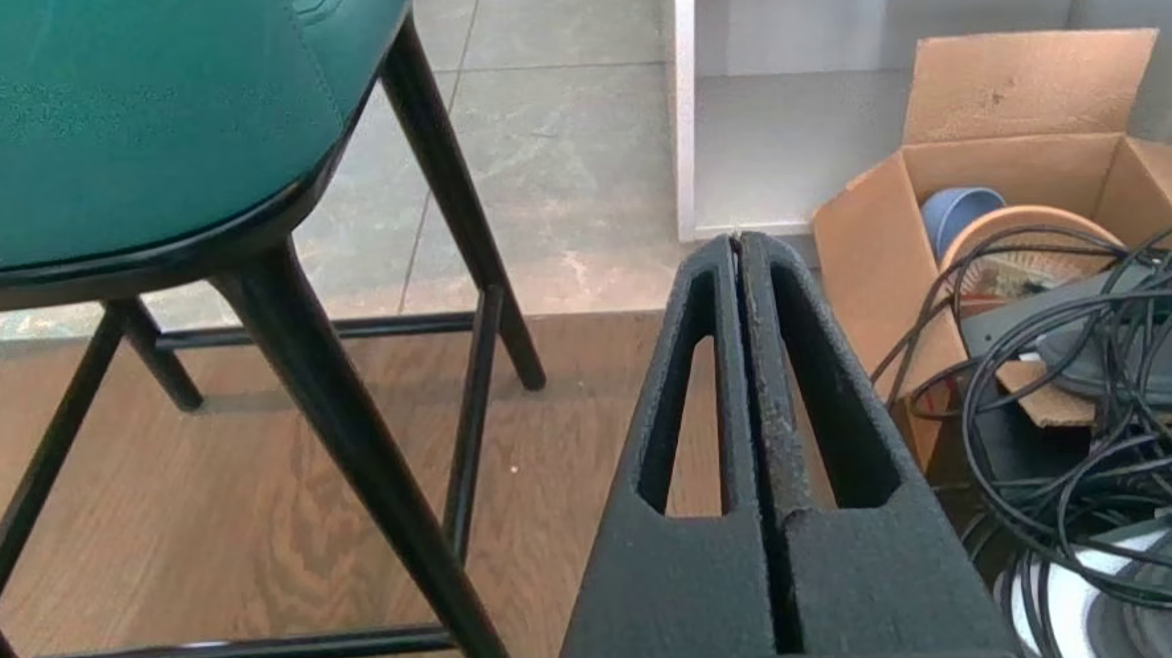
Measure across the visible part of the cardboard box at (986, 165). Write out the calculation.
Real size ~ 35.5 cm
Endpoints: (815, 241), (1132, 101)
Size in pixels = sqrt((1132 - 815)**2 + (241 - 101)**2) = 347 px
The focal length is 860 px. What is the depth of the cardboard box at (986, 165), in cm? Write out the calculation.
Distance from the camera = focal length * real size / size in pixels = 860 * 35.5 / 347 = 88.0 cm
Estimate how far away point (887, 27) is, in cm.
118.5
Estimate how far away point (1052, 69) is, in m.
0.85
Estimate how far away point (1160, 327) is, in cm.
58.8
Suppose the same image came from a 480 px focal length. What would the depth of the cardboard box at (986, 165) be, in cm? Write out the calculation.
Distance from the camera = focal length * real size / size in pixels = 480 * 35.5 / 347 = 49.1 cm
